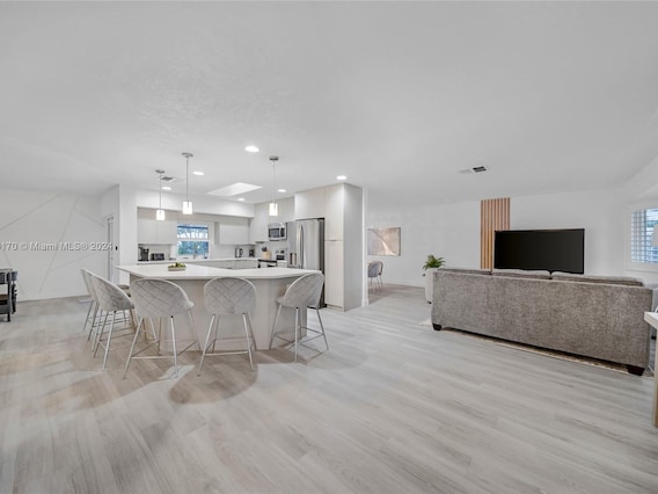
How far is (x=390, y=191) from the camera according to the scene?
20.0 feet

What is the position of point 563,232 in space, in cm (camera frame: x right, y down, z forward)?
(494, -31, 580)

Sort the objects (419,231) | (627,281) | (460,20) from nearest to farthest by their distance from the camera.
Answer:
1. (460,20)
2. (627,281)
3. (419,231)

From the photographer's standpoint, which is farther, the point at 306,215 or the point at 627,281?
the point at 306,215

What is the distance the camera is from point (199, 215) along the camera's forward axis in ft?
23.7

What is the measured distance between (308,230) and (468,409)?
13.8 ft

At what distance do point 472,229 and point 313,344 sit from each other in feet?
18.7

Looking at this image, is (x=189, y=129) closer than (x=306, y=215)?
Yes

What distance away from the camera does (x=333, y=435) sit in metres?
1.80

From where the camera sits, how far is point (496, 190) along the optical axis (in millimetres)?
5890

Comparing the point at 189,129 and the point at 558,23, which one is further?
the point at 189,129

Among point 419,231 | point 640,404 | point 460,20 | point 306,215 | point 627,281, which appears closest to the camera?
point 460,20

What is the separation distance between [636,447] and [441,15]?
108 inches

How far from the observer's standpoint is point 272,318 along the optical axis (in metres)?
3.35

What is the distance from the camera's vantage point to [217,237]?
25.0ft

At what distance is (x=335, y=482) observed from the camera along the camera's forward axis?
1.45 meters

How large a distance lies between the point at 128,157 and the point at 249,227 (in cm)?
437

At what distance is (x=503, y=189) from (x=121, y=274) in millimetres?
7855

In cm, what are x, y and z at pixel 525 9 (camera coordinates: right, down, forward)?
(98, -118, 138)

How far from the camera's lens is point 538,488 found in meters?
1.40

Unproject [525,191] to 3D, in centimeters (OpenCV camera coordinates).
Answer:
(428, -120, 601)

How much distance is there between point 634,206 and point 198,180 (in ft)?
26.2

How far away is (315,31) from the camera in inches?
61.1
